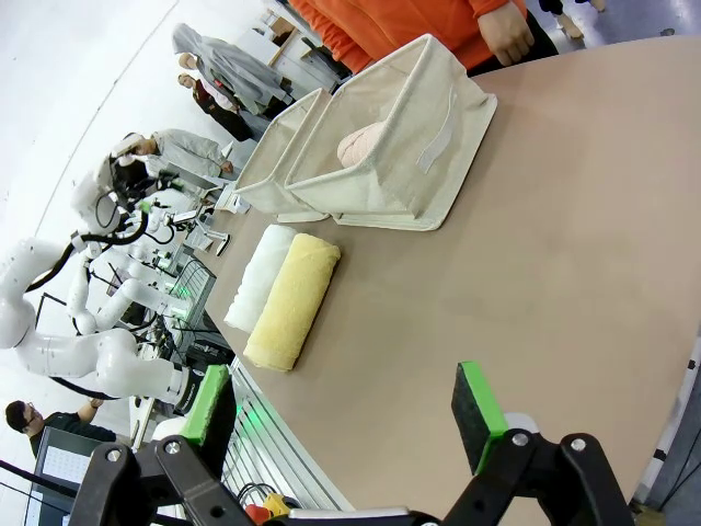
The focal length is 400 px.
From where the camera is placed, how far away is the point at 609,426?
0.225 m

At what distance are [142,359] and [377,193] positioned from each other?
2.584ft

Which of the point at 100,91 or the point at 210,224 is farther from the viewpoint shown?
the point at 100,91

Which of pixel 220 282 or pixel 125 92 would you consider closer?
pixel 220 282

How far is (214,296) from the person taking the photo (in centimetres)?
113.4

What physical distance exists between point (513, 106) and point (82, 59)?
5682mm

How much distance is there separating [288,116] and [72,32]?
5339 millimetres

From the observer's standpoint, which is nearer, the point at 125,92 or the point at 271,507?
the point at 271,507

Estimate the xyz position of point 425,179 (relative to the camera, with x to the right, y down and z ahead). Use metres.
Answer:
(0.086, -0.106, 0.448)

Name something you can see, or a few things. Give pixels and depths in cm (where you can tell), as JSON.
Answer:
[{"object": "white towel", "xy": [254, 276], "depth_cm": 70.1}, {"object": "pale pink towel", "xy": [362, 146]}, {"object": "pale yellow towel", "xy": [294, 302], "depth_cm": 57.5}]

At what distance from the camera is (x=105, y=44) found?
3.998 m

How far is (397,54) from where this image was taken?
0.507 m

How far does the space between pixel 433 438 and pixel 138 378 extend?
0.811 meters

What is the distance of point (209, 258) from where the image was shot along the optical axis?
2.342 meters

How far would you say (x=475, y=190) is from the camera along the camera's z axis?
0.446 meters

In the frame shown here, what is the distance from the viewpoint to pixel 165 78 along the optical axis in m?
4.585

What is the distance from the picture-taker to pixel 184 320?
78.95 inches

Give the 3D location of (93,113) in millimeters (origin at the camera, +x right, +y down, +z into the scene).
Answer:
(-3340, -2041, 4122)
